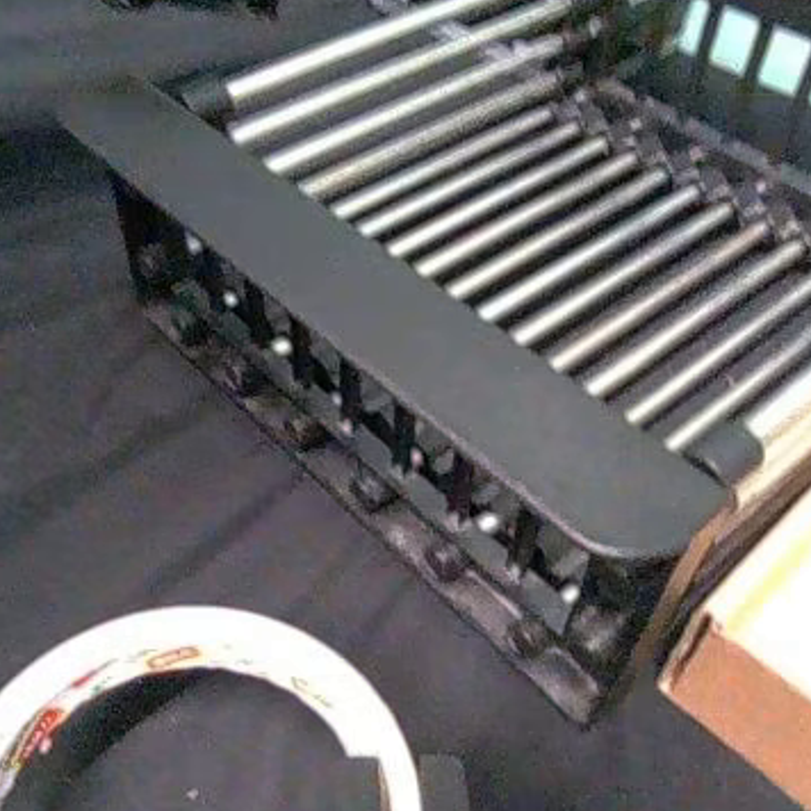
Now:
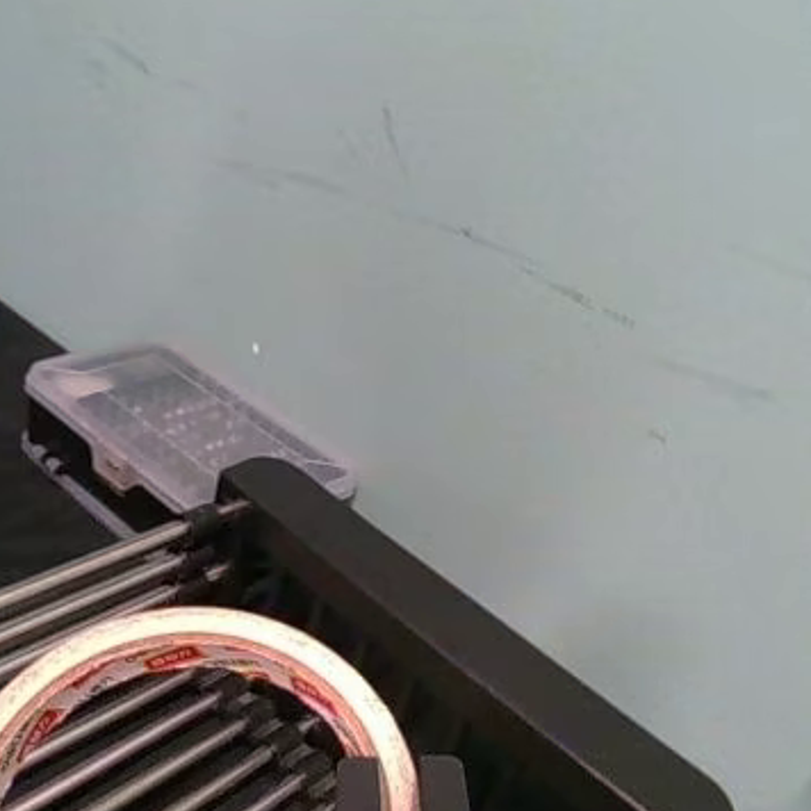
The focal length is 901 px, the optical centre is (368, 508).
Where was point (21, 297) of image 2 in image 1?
out of view
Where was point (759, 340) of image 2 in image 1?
out of view
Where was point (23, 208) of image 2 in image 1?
out of view
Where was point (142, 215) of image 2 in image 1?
out of view
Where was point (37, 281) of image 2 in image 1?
out of view
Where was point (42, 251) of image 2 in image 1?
out of view
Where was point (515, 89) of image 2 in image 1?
out of view
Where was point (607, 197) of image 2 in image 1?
out of view
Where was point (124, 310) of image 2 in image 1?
out of view
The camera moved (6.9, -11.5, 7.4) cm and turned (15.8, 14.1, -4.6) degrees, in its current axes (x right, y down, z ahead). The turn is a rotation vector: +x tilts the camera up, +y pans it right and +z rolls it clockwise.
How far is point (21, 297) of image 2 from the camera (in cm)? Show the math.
Same point in image 1: out of view, so can't triangulate
Estimated depth ~ 60.7 cm
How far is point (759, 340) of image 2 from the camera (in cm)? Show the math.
Same point in image 1: out of view, so can't triangulate
Estimated depth ~ 30.4 cm
